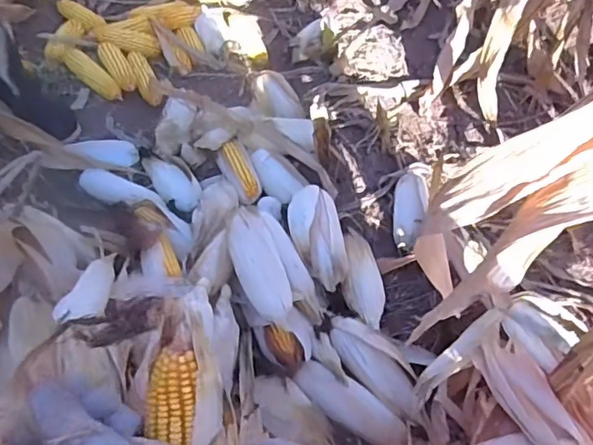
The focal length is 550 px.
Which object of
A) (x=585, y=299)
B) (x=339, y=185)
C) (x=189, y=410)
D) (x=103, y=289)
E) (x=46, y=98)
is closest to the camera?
(x=189, y=410)

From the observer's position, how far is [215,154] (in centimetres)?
115.1

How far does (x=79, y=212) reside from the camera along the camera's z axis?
3.418ft

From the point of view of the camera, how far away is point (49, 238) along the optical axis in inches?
34.52

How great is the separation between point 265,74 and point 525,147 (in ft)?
3.59

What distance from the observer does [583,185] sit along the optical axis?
1.006 ft

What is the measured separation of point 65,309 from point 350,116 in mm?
775

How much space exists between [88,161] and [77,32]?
46.0 cm

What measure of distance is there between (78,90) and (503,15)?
3.109 feet

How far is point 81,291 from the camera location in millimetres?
813

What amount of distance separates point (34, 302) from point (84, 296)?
0.07 metres

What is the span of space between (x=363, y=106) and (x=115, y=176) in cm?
58.9

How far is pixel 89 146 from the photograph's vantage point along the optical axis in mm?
1144

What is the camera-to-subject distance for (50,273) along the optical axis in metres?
0.85

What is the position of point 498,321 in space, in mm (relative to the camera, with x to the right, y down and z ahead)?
(324, 159, 866)

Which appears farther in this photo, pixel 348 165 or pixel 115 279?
pixel 348 165

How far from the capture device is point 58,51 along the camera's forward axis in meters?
1.34

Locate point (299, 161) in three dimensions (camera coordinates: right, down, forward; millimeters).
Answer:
(7, -126, 1137)

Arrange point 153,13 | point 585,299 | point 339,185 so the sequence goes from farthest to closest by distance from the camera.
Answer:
1. point 153,13
2. point 339,185
3. point 585,299

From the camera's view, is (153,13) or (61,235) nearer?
(61,235)

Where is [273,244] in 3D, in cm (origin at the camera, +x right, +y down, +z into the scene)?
(-3.6, 3.6, 90.9)

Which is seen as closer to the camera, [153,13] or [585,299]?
[585,299]

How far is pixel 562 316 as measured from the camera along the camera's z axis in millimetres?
859
